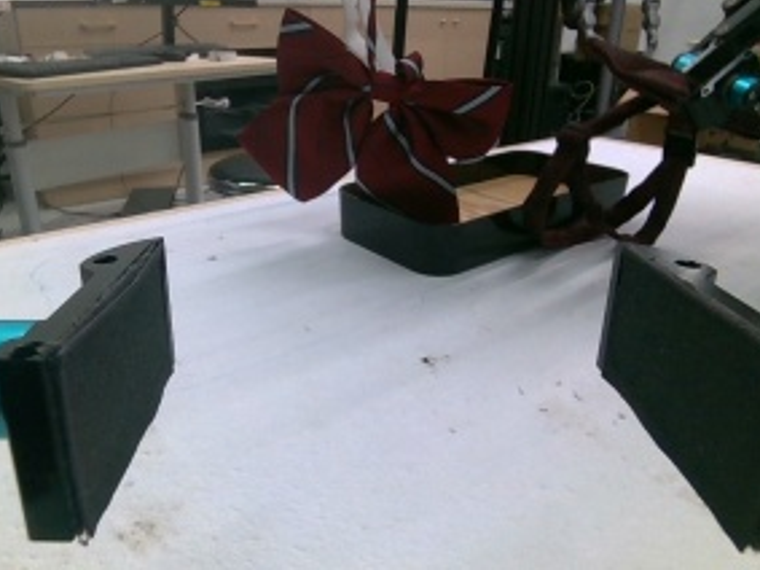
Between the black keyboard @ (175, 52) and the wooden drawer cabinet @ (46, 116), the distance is 89.6 cm.
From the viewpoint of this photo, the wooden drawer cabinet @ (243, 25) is 259.6 cm away.
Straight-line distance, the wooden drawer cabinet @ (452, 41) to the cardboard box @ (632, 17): 113.8 cm.
